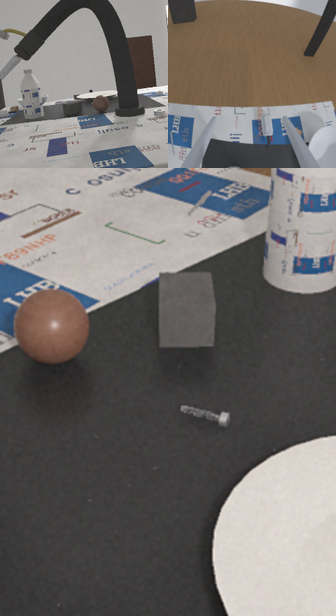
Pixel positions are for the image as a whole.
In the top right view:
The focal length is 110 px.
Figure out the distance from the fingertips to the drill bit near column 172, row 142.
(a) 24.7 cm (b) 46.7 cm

a

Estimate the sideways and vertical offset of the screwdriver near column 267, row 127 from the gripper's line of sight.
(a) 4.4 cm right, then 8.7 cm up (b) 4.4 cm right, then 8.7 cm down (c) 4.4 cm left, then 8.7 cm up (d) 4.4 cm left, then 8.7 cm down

b

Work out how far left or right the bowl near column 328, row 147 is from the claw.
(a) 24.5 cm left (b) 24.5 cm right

b

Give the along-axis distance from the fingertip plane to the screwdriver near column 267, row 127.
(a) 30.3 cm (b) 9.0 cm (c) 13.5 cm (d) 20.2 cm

b

